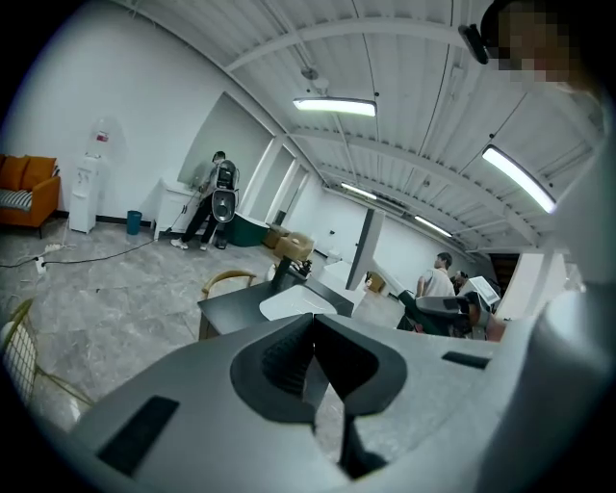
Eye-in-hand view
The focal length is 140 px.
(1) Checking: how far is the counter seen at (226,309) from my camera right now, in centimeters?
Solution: 42.3 cm
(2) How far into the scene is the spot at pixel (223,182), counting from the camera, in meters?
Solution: 1.691 m
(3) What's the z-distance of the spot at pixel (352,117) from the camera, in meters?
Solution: 1.739 m
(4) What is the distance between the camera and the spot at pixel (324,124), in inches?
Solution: 87.4 in
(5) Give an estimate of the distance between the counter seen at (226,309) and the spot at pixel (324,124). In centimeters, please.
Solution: 303.8 cm
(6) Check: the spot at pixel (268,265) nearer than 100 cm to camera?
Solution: no
